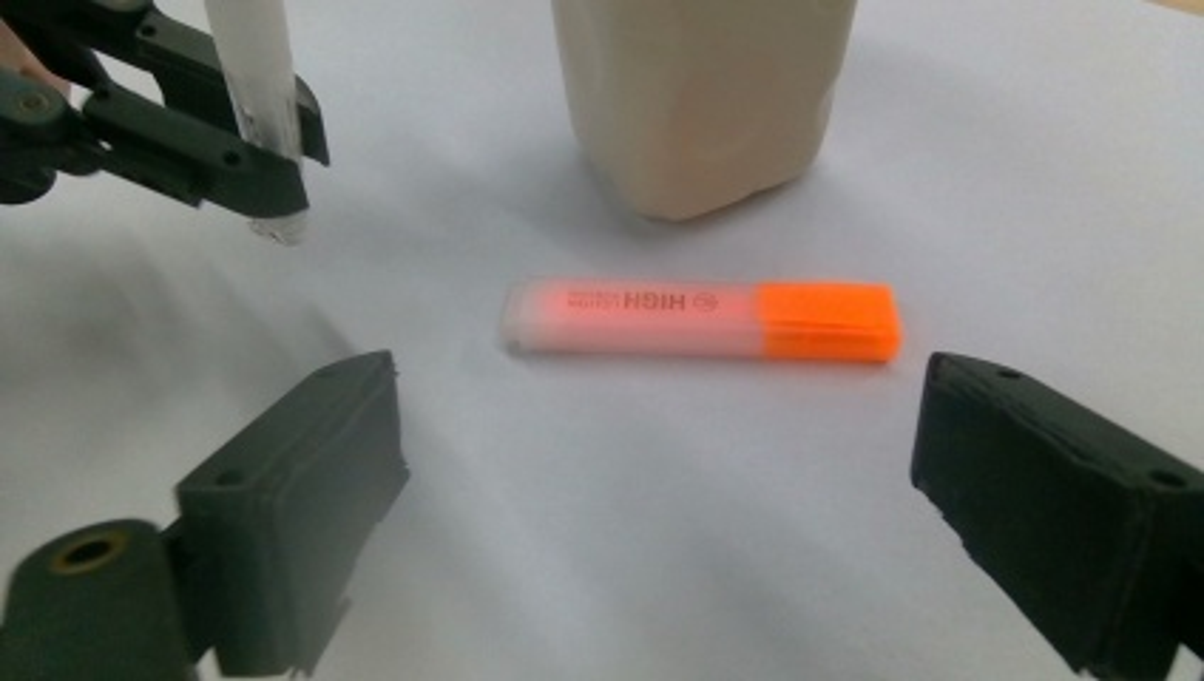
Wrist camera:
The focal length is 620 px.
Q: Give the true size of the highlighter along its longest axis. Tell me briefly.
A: It's 11.8cm long.
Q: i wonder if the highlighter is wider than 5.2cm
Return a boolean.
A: False
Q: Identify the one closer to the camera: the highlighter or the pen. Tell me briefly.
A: The pen is closer.
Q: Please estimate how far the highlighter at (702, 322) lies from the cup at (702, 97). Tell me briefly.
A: Close to 6.7cm.
